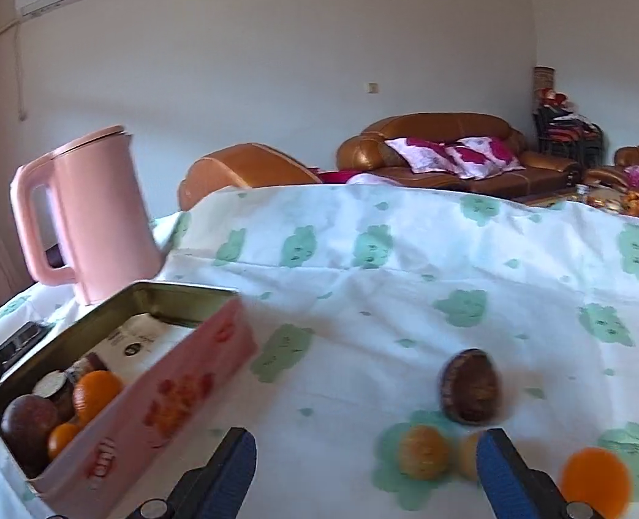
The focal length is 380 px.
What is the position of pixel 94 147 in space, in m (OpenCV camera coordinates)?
(-0.277, -0.150, 0.391)

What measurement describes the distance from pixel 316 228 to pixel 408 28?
125.11 inches

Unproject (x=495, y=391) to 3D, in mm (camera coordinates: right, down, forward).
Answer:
(97, 71, 182)

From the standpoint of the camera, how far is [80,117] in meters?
1.90

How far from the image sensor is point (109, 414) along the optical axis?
0.554 feet

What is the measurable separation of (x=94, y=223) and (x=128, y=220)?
0.05m

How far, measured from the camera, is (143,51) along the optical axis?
197.5cm

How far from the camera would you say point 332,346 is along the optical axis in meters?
0.27

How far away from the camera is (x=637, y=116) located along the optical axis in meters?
2.71

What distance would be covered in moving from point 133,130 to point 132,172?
2.04m

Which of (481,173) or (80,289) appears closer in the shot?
(80,289)

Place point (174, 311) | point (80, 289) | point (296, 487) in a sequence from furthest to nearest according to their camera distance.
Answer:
1. point (80, 289)
2. point (174, 311)
3. point (296, 487)

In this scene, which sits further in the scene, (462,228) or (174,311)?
(462,228)

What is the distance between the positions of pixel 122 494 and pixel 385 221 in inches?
14.20

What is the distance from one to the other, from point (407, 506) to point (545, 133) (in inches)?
170.05

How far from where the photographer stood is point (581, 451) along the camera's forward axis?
0.12 metres

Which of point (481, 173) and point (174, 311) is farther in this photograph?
point (481, 173)

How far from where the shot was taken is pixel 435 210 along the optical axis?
393 mm

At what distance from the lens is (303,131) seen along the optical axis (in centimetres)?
267.4

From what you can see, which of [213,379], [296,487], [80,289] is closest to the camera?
[296,487]

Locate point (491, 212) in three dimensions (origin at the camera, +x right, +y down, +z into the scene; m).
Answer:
(0.178, -0.055, 0.366)

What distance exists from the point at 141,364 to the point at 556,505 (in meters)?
0.31

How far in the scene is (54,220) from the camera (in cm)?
40.7
